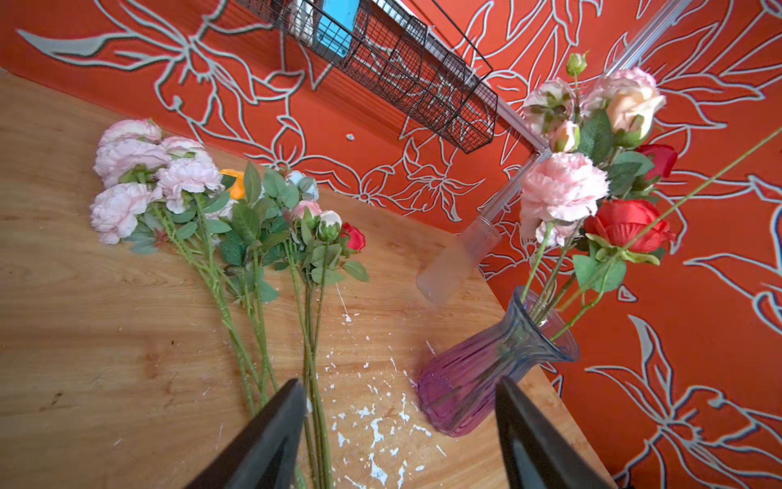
<question>If the photo were rotated 180 degrees, would the vase be to the right or left of the pale pink bloom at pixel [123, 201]?</question>
<answer>left</answer>
<question>From the camera's view, which side of the vase faces away from the pale pink bloom, right or left, so a sideways reach there won't hit the pale pink bloom?</question>
<answer>right</answer>
